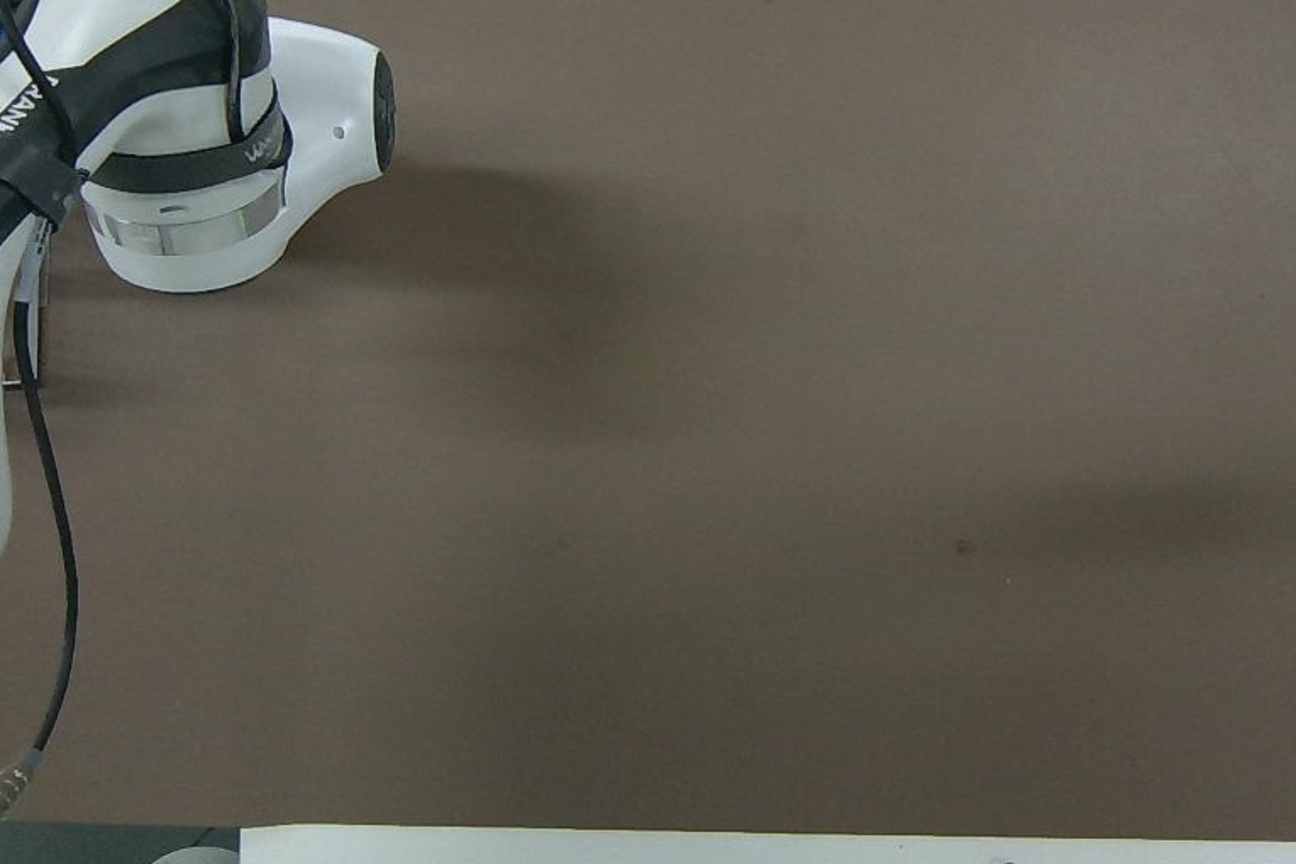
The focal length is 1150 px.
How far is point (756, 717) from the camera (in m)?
0.82
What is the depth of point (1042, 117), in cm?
86.5
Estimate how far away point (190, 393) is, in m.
0.84
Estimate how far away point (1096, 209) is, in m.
0.86
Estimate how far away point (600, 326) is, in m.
0.85
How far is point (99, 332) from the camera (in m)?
0.84
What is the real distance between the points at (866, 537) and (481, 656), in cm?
29.0
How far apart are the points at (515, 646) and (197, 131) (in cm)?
45.6
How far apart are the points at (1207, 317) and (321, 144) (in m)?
0.62
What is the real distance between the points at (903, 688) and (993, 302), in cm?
28.7
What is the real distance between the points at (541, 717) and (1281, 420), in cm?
57.7
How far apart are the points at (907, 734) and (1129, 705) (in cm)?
16.0
